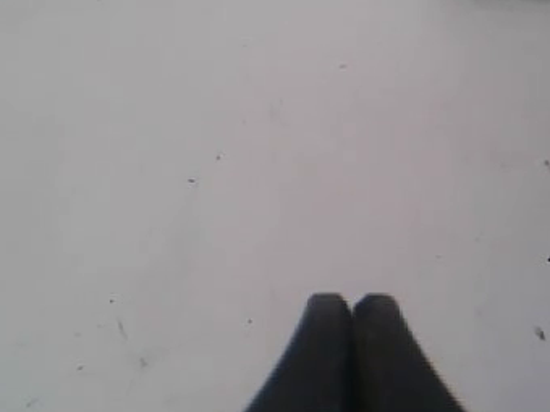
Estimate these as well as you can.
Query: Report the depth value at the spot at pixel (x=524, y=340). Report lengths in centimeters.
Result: About 27.2 cm from the camera.
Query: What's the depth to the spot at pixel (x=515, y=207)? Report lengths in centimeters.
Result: About 31.5 cm from the camera.
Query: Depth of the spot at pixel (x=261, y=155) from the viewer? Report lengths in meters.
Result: Approximately 0.355 m.
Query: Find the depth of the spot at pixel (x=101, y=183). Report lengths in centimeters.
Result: 35.3 cm or so.
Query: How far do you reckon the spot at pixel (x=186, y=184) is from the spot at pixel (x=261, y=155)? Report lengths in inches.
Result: approx 1.4 in
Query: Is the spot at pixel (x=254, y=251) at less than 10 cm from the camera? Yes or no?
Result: No
